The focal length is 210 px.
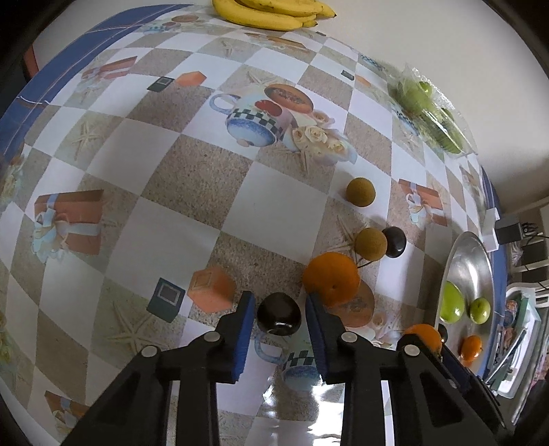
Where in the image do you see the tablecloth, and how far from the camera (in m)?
[178, 178], 0.136 m

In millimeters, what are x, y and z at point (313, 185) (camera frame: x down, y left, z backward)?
(-45, -29, -167)

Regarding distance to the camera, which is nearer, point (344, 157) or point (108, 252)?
point (108, 252)

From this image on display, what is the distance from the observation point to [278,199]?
156mm

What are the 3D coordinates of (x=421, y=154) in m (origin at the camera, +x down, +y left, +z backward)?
(-0.125, -0.207, -0.233)

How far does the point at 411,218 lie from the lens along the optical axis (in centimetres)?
19.7

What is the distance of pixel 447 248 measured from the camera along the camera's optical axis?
8.37 inches

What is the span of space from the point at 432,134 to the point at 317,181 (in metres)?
0.295

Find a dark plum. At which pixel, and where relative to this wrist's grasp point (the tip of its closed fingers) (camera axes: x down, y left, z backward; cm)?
(278, 318), offset (1.0, -0.1, 1.3)

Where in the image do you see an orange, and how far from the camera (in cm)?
[331, 279], 12.4 cm

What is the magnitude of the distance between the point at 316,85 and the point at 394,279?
231 millimetres

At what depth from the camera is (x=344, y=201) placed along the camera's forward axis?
17.3cm

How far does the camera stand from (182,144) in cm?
14.2

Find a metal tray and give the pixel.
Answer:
[477,257]

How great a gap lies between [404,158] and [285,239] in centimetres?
19.6

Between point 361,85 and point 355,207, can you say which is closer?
point 355,207

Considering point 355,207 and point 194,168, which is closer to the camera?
point 194,168

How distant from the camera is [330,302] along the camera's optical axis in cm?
12.8

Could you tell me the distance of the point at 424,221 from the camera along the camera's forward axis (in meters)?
0.204

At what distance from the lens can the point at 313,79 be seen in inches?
7.83

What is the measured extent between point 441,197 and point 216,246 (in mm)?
292
